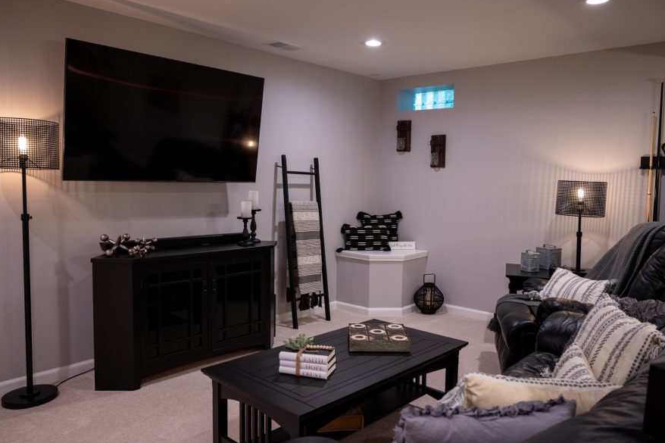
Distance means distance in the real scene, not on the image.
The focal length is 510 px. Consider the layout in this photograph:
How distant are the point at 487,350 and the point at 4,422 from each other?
3350mm

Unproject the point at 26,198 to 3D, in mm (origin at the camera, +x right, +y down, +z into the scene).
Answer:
(-1853, -138, 3145)

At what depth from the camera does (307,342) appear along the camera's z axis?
2513 mm

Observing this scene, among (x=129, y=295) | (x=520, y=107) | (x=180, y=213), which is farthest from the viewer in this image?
(x=520, y=107)

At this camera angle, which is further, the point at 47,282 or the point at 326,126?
the point at 326,126

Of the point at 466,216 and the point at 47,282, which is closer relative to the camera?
the point at 47,282

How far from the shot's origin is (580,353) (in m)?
2.02

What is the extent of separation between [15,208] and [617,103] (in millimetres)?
4661

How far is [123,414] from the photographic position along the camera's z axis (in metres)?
3.02

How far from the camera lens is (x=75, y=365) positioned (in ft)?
11.9

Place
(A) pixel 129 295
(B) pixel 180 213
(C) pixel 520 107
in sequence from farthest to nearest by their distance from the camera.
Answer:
(C) pixel 520 107 > (B) pixel 180 213 > (A) pixel 129 295

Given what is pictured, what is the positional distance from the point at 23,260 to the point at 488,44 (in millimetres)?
3761

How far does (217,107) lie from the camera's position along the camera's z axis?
412 cm

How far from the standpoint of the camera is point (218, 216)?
4.37m

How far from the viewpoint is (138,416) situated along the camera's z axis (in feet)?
9.82

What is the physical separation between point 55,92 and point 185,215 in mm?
1255

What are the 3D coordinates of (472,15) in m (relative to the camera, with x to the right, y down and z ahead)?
(0.96, -1.42, 3.47)

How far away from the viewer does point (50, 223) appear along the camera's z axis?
344 cm

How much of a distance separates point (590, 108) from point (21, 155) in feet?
14.4

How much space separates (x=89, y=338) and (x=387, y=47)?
3283 millimetres

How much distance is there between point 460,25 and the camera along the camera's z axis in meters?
3.70

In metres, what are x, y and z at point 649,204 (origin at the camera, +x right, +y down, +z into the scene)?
(2.60, -0.14, 4.09)

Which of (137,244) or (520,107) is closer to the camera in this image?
(137,244)
